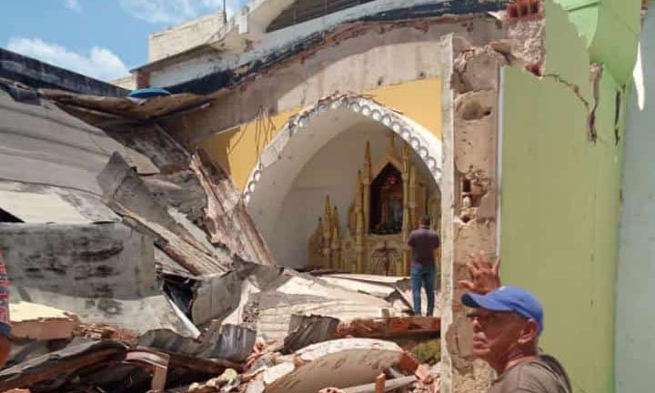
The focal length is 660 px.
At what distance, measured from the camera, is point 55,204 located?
6746 mm

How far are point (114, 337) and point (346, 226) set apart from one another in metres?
6.76

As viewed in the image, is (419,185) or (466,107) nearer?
(466,107)

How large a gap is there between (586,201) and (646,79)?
1.86 m

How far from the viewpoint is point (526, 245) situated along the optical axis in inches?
134

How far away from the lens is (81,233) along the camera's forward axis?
5680 millimetres

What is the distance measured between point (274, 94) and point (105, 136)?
2.57m

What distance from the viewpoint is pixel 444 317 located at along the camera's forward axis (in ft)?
10.5

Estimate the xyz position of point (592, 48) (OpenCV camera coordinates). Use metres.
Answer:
(1.98, -1.10, 4.91)

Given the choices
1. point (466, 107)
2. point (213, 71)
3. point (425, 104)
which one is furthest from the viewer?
point (213, 71)

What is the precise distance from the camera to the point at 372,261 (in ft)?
35.8

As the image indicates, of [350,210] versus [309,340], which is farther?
[350,210]

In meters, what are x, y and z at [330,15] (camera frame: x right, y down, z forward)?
(0.06, -3.60, 13.12)

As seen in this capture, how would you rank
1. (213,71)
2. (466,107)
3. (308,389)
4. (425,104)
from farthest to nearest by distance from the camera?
(213,71), (425,104), (308,389), (466,107)

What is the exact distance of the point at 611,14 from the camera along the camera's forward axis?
4.96 meters

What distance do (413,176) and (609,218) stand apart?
192 inches

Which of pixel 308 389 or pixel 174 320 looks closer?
pixel 308 389

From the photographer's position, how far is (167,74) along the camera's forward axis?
15.5 metres

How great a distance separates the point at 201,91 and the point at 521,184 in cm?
1119

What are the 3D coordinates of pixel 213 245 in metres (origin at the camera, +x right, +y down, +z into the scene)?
(-1.43, 0.61, 8.27)

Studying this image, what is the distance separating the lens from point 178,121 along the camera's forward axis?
1141 cm

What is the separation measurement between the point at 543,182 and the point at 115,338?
331 cm

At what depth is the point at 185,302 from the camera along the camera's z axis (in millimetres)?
6449
